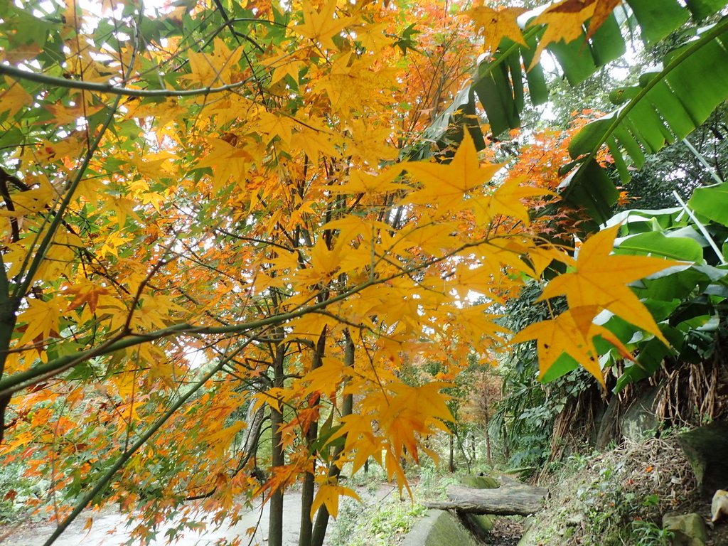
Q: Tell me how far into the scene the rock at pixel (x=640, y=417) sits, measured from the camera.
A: 4.2m.
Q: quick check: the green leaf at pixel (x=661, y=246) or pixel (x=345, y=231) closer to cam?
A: Pixel (x=345, y=231).
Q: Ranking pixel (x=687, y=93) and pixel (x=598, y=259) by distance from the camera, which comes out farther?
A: Pixel (x=687, y=93).
